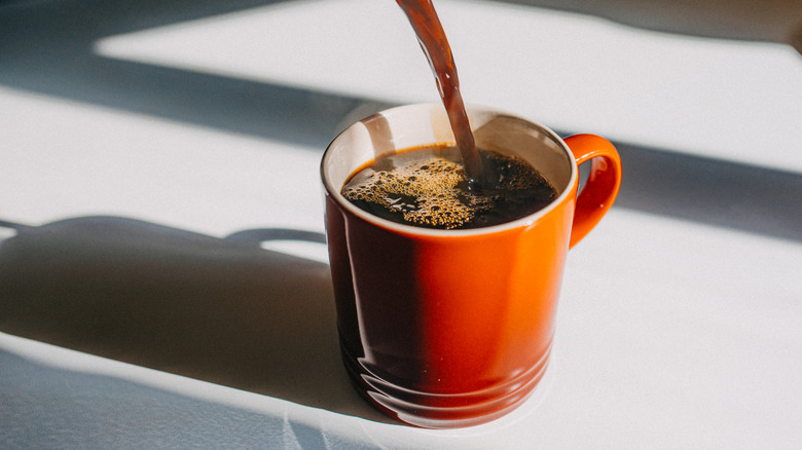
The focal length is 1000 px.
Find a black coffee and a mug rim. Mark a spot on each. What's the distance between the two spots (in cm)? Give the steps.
Black coffee: at (448, 190), depth: about 36.4 cm
Mug rim: at (437, 230), depth: about 30.3 cm
Offset across the image: about 1.6 cm
Depth offset = 36.4 - 30.3 = 6.1 cm
Straight-line distance = sqrt(offset across the image^2 + depth offset^2) = sqrt(1.6^2 + 6.1^2) = 6.3 cm
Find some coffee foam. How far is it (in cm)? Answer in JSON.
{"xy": [418, 192], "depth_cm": 36.2}
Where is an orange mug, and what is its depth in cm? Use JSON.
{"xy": [457, 279], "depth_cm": 31.1}
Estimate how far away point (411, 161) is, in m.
0.377
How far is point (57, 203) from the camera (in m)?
0.455
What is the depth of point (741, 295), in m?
0.406
